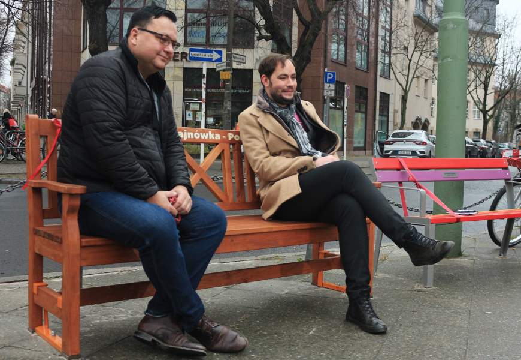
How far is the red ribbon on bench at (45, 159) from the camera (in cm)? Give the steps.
Edge pixels: (56, 119), (25, 188)
Actual size ≈ 42.5 cm
Size in pixels = √((56 − 25)² + (188 − 119)²) = 76 px
Focal length ≈ 630 px
Distance from the camera = focal length × actual size ÷ size in pixels = 630 × 42.5 ÷ 76 = 352.3 cm
